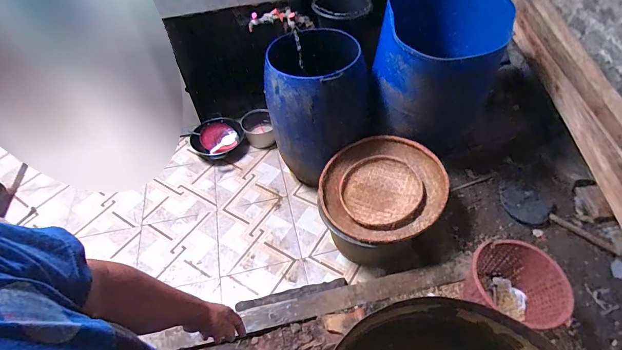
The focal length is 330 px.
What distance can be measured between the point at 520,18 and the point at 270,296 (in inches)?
74.28

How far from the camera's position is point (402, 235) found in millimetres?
1325

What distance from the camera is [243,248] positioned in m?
1.692

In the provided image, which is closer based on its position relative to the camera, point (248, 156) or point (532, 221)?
point (532, 221)

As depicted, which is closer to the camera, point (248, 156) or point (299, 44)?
point (299, 44)

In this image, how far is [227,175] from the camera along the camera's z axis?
2.002m

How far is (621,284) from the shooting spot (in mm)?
1316

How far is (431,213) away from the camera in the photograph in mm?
1362

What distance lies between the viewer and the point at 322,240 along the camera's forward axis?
1686 millimetres

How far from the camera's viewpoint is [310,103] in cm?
144.0

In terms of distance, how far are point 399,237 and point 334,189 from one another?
0.405 meters

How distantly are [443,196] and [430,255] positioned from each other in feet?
1.092

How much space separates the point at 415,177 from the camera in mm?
1516

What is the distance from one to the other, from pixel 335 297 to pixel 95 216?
1361mm

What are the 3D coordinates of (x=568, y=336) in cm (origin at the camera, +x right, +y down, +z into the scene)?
(92.2, 57.8, 119.8)

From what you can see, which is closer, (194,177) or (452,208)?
(452,208)

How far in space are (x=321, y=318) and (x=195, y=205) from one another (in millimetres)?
981

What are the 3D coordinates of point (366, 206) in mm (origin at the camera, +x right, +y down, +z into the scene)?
(254, 144, 1527)

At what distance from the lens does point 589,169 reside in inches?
59.89

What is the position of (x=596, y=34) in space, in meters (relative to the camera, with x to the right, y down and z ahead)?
(1.257, -0.620, 1.472)

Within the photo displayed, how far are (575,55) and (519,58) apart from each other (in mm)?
462
